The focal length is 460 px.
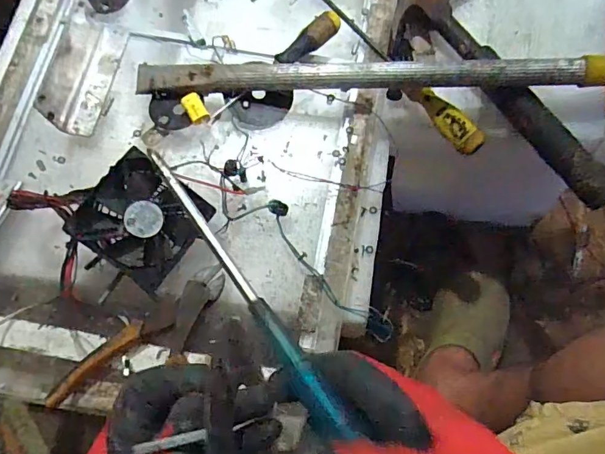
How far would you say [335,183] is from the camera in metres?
0.466

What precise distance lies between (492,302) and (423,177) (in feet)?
0.690

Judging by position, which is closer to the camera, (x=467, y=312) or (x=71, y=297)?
(x=71, y=297)

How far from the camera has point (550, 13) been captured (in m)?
0.500

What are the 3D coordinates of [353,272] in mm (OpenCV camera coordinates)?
(51, 45, 459)

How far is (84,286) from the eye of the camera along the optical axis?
437 millimetres

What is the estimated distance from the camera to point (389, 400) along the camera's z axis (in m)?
0.231

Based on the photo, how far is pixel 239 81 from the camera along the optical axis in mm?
466

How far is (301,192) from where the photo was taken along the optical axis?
46.6 centimetres

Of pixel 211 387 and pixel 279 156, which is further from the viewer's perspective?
pixel 279 156

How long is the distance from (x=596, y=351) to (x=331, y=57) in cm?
38.4

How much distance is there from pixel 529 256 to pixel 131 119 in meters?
0.599

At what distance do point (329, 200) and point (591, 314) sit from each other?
492 mm

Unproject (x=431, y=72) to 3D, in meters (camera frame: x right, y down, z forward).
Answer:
(0.124, -0.148, 0.440)

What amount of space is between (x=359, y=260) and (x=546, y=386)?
0.663 ft

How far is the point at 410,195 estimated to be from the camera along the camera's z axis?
0.723 metres

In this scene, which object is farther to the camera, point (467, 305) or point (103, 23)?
point (467, 305)

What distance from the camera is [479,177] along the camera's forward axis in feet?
2.281

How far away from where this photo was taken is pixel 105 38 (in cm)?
52.1

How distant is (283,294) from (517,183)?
1.437 ft

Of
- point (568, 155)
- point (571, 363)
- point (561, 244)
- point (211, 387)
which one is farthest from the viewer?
point (561, 244)

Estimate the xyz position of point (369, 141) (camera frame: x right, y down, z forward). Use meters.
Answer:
(0.070, -0.088, 0.480)

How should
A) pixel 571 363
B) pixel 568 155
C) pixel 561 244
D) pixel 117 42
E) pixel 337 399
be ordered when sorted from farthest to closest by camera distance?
pixel 561 244, pixel 117 42, pixel 568 155, pixel 571 363, pixel 337 399
